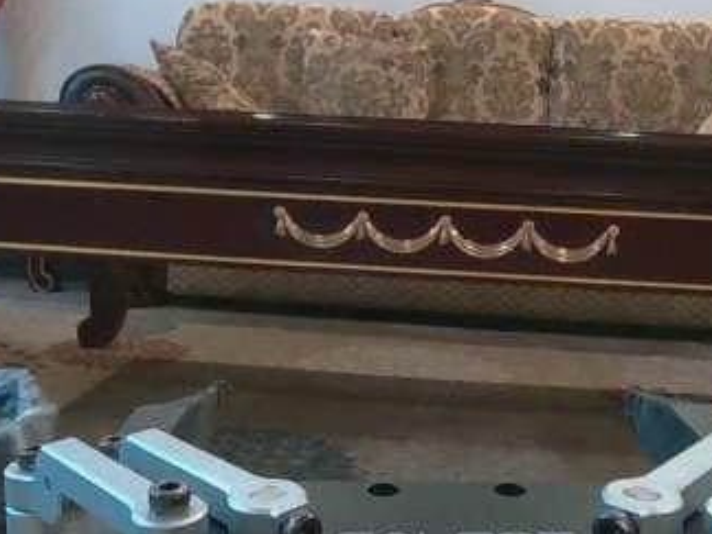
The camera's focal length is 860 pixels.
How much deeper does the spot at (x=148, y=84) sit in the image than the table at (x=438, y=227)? 1.238 meters
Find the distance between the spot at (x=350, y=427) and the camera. 1.489 meters
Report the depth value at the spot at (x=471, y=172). 1.127 meters
